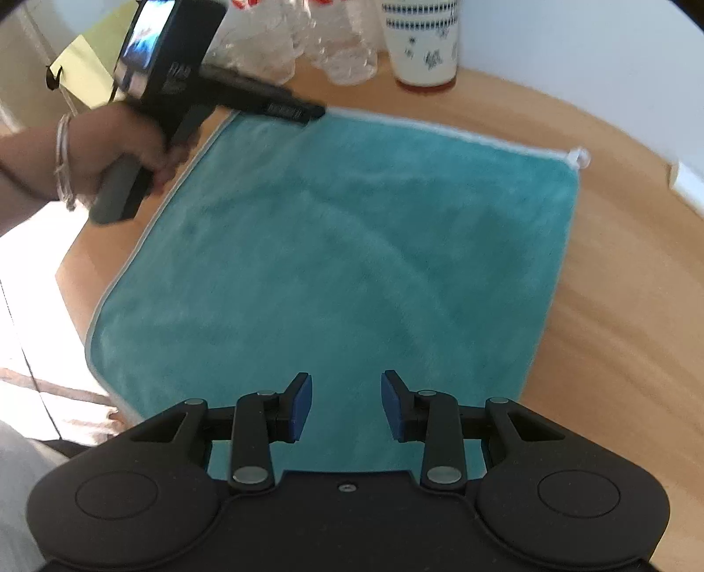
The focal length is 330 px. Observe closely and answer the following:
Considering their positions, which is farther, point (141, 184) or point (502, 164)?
point (502, 164)

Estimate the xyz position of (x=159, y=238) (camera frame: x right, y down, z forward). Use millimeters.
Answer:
(-197, -70, 286)

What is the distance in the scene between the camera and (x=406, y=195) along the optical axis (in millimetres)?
233

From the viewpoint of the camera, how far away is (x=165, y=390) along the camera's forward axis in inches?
8.86

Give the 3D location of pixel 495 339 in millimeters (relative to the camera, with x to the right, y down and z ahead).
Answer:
(85, 19, 184)

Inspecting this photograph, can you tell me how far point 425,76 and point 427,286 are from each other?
0.675 ft

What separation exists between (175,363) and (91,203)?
0.460 feet

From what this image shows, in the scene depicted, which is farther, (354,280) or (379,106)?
(379,106)

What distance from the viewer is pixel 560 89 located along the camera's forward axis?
0.202 m

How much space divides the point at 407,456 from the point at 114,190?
25.1 centimetres

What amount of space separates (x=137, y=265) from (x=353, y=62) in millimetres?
307

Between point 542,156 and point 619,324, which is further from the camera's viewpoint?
point 542,156

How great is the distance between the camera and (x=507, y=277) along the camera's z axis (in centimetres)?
19.4

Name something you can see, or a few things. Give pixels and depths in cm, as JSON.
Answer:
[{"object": "wooden table", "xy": [616, 282], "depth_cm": 17.7}]

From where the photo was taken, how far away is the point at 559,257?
0.191 metres

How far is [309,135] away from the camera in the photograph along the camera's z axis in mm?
284

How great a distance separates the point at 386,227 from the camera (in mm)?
227

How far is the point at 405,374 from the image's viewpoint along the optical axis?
0.621 feet
